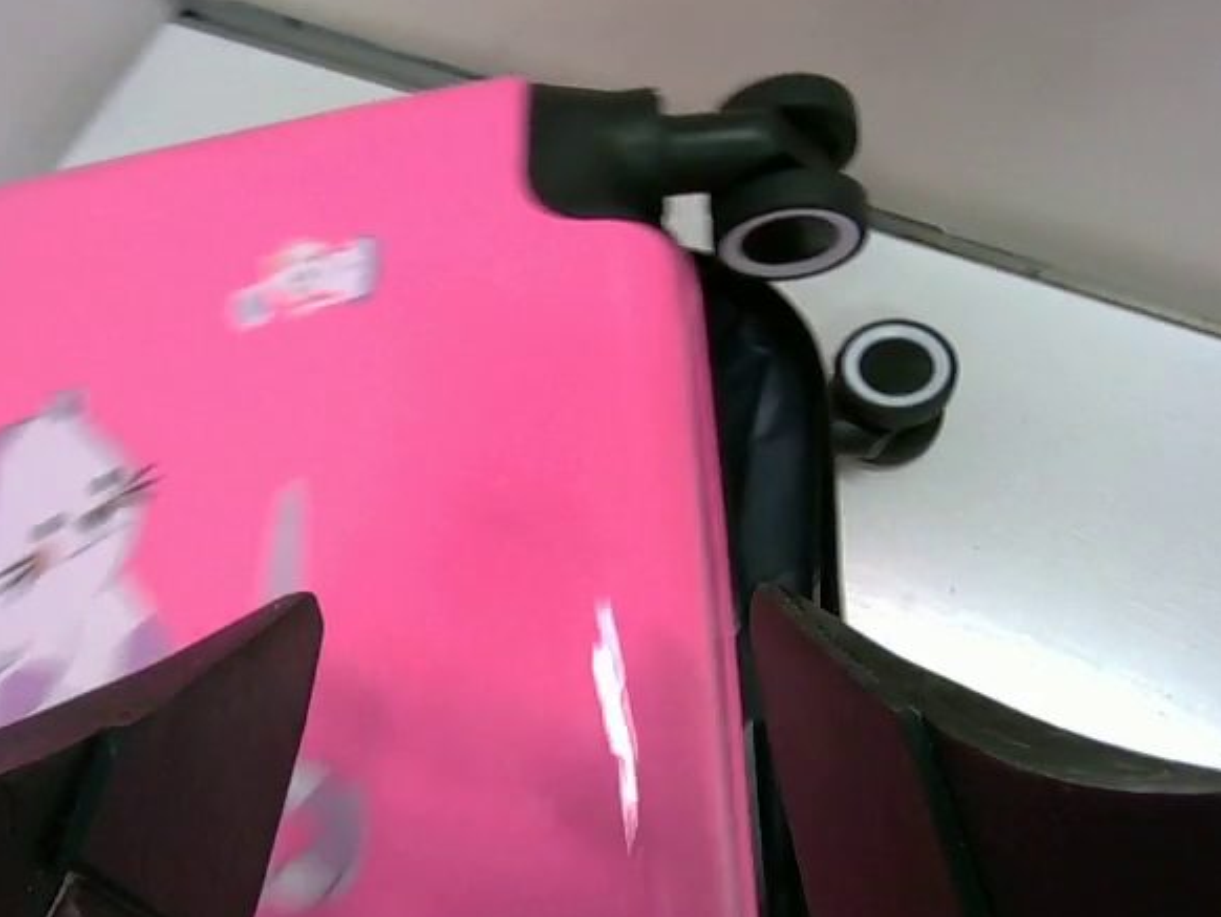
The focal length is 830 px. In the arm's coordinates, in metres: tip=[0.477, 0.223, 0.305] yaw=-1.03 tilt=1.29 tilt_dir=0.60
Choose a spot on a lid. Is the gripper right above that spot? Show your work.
Lid: at (414, 408)
Spot straight below the gripper: (590, 666)
Offset right in the picture: about -0.047 m
Offset up in the picture: about 0.073 m
Picture right, in the arm's axes = (cos(yaw), sin(yaw)) = (cos(-1.03), sin(-1.03)) = (0.515, -0.857)
Picture up, in the arm's axes = (-sin(yaw), cos(yaw)) = (0.857, 0.515)
Move = offset right * picture right + offset up * picture up = -0.047 * (0.515, -0.857) + 0.073 * (0.857, 0.515) = (0.038, 0.078) m
Goal = tip + move = (0.477, 0.223) + (0.038, 0.078) = (0.515, 0.301) m
Distance to move = sqrt(0.038^2 + 0.078^2) = 0.087 m
Lined up (within 0.02 m)? 0.087 >= 0.02, so no
